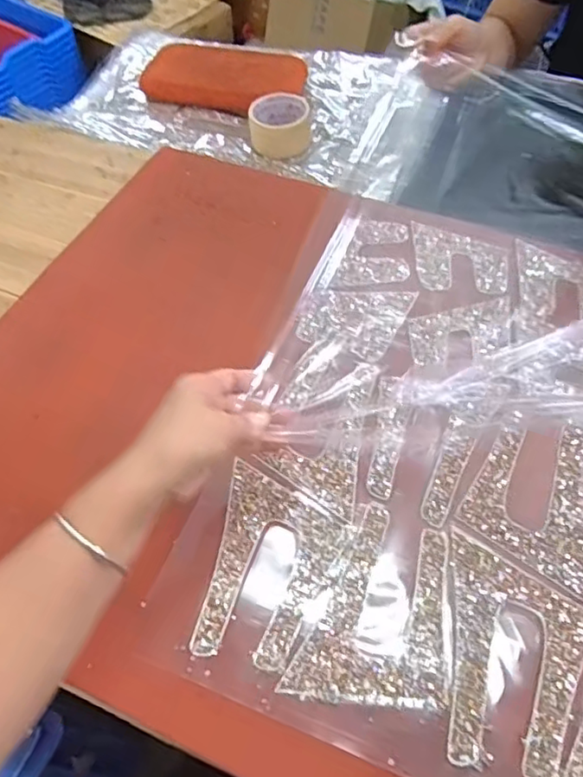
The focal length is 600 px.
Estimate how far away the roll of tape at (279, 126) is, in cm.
90.7
